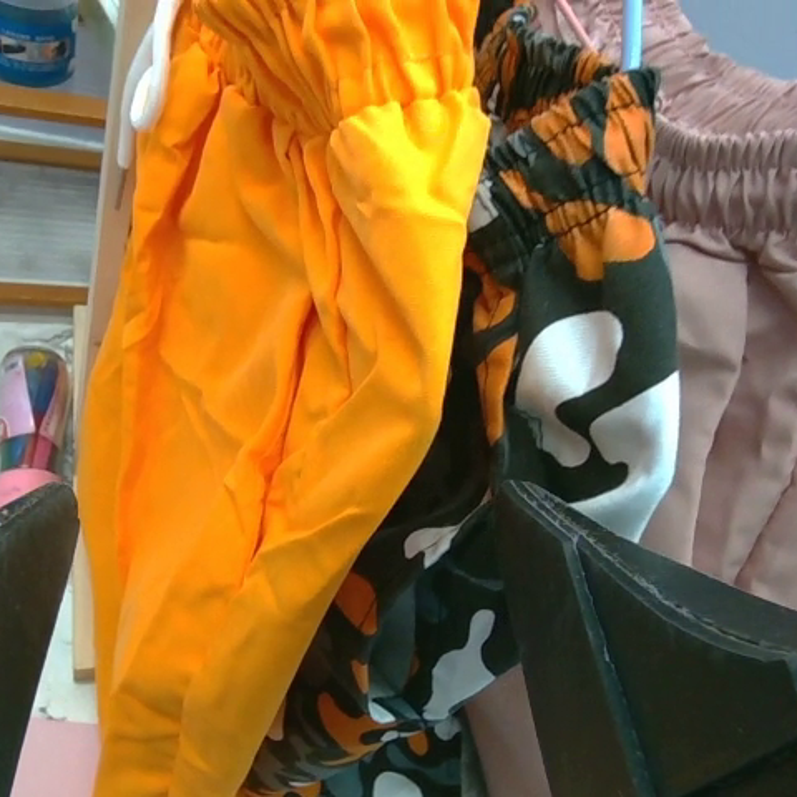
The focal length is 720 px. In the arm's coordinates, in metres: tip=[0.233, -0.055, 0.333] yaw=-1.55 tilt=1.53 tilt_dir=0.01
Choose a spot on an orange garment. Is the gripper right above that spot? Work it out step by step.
Orange garment: at (266, 394)
Where the gripper would land: (253, 559)
Gap right in the image ≈ -0.001 m
Gap up in the image ≈ 0.043 m
Image right, in the arm's axes = (cos(yaw), sin(yaw)) = (cos(-1.55), sin(-1.55)) = (0.021, -1.000)
Image up, in the arm's axes = (-sin(yaw), cos(yaw)) = (1.000, 0.021)
Move = gap right * image right + gap up * image up = -0.001 * (0.021, -1.000) + 0.043 * (1.000, 0.021) = (0.043, 0.002) m
New position = tip + move = (0.233, -0.055) + (0.043, 0.002) = (0.276, -0.053) m
Length of the move = sqrt(0.043^2 + 0.002^2) = 0.043 m
Lined up (within 0.02 m)? 0.043 >= 0.02, so no
